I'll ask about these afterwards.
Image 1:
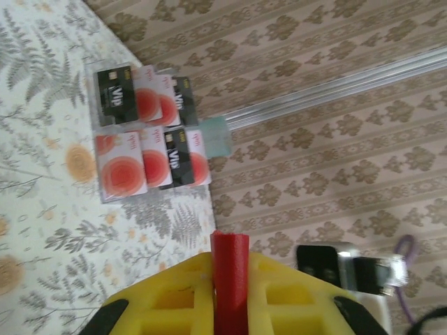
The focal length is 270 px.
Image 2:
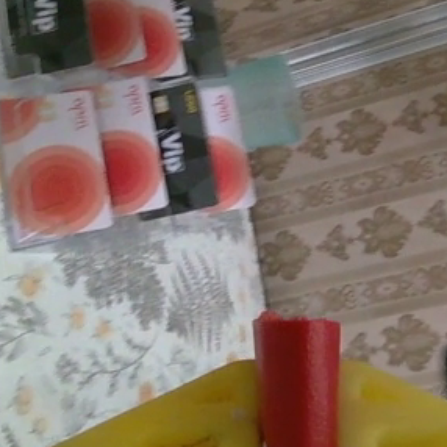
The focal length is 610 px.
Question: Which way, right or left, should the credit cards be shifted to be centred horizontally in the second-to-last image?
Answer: right

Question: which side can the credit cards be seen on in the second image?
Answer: left

